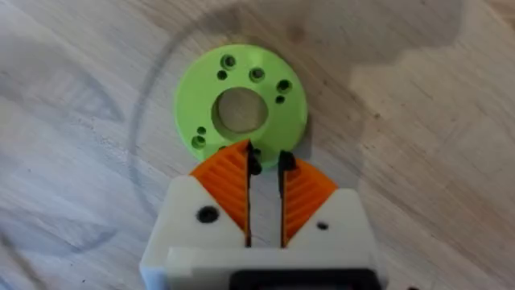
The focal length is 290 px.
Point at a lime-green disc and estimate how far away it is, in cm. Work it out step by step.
Location: (238, 65)
Edges: (176, 96), (307, 112)
Size in pixels = √((307 - 176)² + (112 - 96)²) = 132 px
Physical size ≈ 8.6 cm
Depth = focal length × physical size / size in pixels = 290 × 8.6 / 132 = 18.9 cm
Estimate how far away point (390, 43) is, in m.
0.19
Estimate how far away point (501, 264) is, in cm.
25.1
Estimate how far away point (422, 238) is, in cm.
24.4
